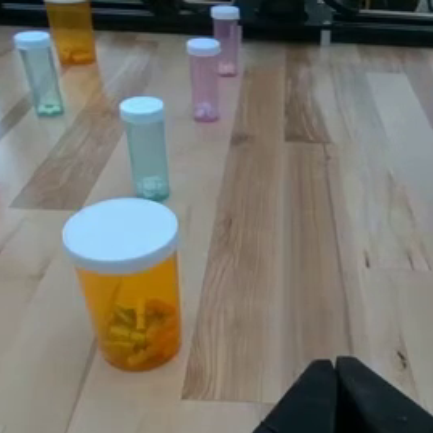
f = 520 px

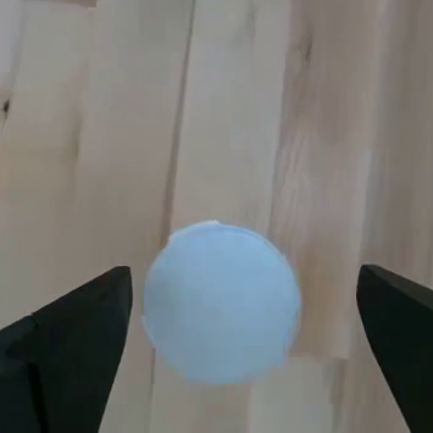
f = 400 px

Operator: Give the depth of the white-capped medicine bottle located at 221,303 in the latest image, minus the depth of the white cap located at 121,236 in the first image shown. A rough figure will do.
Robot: -9 centimeters
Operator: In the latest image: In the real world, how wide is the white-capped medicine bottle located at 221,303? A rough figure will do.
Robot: about 4 centimeters
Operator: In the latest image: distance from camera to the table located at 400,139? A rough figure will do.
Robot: about 18 centimeters
